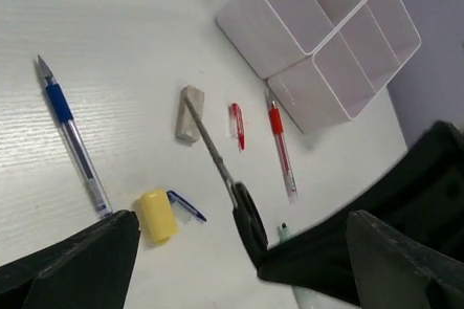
Measured against the claw, the blue pen at (71, 140) lies left.
The separation between the fingertips and the tray at (246, 24) measures 34.2 cm.
Moving straight along its axis, the tool tip reaches the level of the blue pen at (71, 140) after 13.1 cm.
